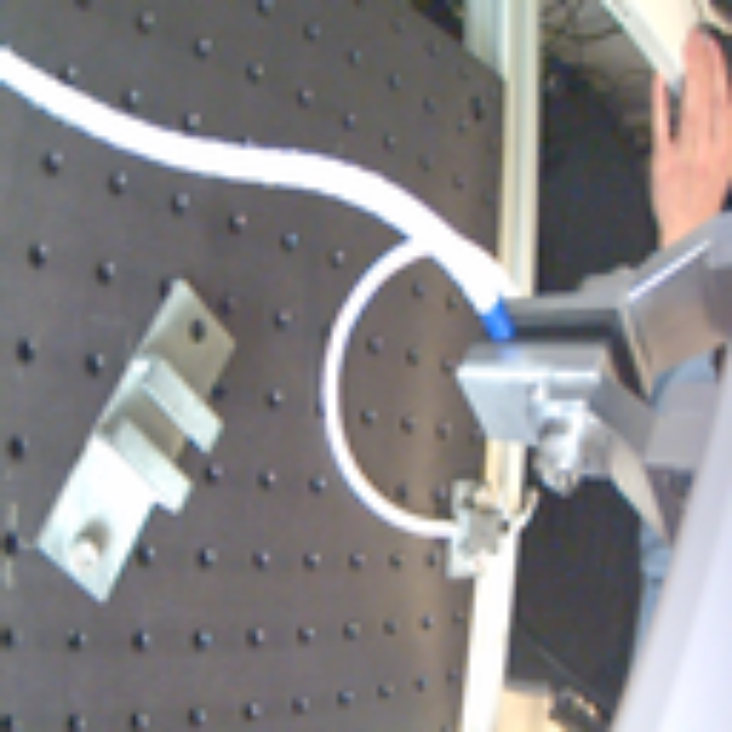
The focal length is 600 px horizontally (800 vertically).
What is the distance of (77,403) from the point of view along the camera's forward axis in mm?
195

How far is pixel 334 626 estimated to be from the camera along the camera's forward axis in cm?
26.4

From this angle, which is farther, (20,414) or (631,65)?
(631,65)

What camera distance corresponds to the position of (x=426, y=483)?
0.301m

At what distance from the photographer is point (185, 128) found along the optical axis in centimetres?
22.1

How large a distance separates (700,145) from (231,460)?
51.2 centimetres

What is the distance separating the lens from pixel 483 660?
1.094 ft

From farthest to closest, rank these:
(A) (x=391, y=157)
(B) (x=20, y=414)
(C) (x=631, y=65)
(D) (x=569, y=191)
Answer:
1. (C) (x=631, y=65)
2. (D) (x=569, y=191)
3. (A) (x=391, y=157)
4. (B) (x=20, y=414)

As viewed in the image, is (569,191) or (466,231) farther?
(569,191)

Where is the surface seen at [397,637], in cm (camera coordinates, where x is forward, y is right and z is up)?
(28.9, 1.8, -10.3)

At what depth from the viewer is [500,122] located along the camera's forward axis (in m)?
0.341

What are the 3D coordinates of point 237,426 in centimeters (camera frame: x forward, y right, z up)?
(23.6, -4.9, -1.8)

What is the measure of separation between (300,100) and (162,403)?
125 mm

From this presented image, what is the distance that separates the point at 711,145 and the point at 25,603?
60.7cm

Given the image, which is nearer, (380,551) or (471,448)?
(380,551)

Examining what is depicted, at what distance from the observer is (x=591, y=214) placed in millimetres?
707

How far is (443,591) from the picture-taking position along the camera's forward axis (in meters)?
0.309

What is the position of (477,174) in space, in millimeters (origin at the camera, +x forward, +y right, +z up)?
(328, 66, 80)

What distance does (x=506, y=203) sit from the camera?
35.8 centimetres

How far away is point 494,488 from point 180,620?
189 millimetres

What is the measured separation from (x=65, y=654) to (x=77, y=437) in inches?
2.34

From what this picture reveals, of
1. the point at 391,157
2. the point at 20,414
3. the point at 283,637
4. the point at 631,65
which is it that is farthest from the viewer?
the point at 631,65

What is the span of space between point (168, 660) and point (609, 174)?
71.3 cm
